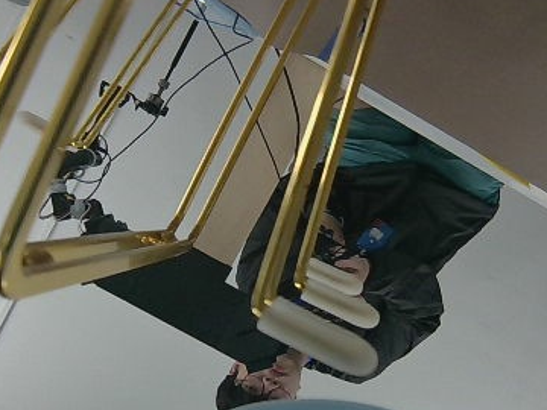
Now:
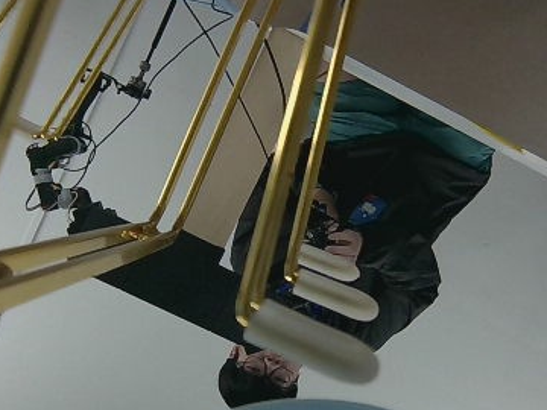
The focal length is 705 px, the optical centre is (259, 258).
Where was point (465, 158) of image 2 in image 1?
[474, 191]
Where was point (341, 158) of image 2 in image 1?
[350, 184]
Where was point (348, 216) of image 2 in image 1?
[356, 240]
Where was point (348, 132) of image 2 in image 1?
[359, 159]
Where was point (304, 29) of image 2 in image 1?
[324, 57]
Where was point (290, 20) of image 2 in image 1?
[310, 47]
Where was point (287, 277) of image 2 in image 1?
[297, 284]
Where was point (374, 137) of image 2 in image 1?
[385, 165]
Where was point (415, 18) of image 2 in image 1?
[429, 52]
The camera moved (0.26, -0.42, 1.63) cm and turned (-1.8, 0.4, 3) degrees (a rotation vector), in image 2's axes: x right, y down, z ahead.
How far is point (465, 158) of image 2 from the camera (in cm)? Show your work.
Match in image 1: (474, 191)
Lens distortion: small
With the camera's turn undone = (474, 191) rotated by (1.8, -0.4, -3) degrees = (465, 158)
Parallax in x = 465 − 465 = 0 px, too small to triangulate
Estimated depth ≈ 156.8 cm
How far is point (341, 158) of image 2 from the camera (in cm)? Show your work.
Match in image 1: (350, 184)
Lens distortion: small
With the camera's turn undone = (350, 184) rotated by (1.8, -0.4, -3) degrees = (341, 157)
Parallax in y = 157 − 158 = -1 px, too small to triangulate
Estimated depth ≈ 162.1 cm
